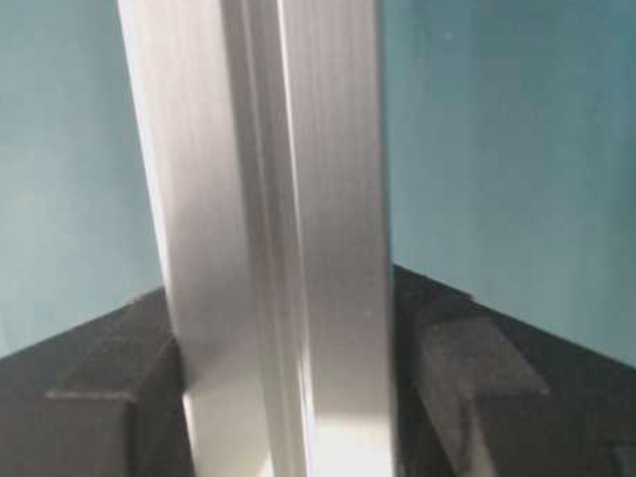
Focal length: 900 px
distance from camera to the surface at <0, 232>?
The depth is 0.411 m.
Estimate depth: the surface at <595, 305>.
0.416 m, roughly.
From the camera, how far is the surface at <495, 68>?
0.369 m or so.
What's farther from the viewpoint: the surface at <112, 250> or the surface at <284, 26>?
That would be the surface at <112, 250>.
From where this photo was taken, how far away is the surface at <578, 193>?
I'd say 0.390 m.
How far does the surface at <495, 68> sit from the surface at <618, 312>?
Somewhere around 0.132 m.
How far back from the lens is the surface at <618, 312>?
Close to 0.417 m.
